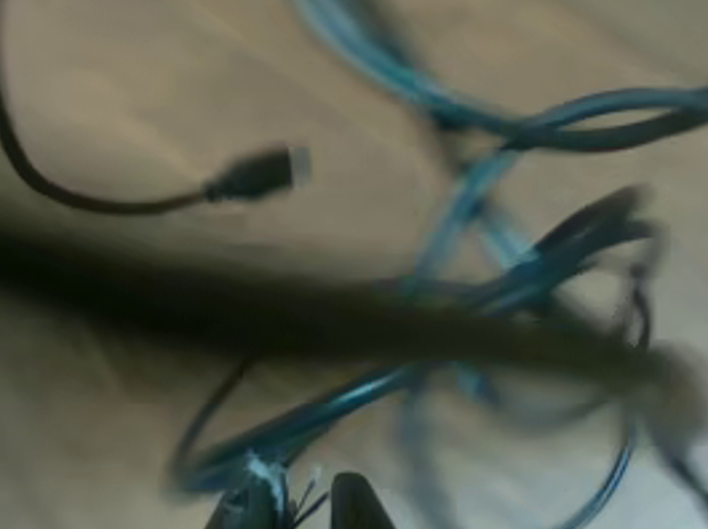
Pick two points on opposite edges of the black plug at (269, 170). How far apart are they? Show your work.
Real size ≈ 6.8 cm
Endpoints: (204, 193), (305, 159)
Apparent size = √((305 - 204)² + (193 - 159)²) = 107 px
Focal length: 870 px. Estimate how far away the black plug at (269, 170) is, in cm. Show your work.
Distance from the camera = focal length · real size / apparent size = 870 · 6.8 / 107 = 55.3 cm
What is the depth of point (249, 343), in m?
0.496
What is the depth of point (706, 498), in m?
0.414
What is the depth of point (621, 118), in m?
0.533
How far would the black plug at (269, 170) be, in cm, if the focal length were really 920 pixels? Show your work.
Distance from the camera = focal length · real size / apparent size = 920 · 6.8 / 107 = 58.5 cm
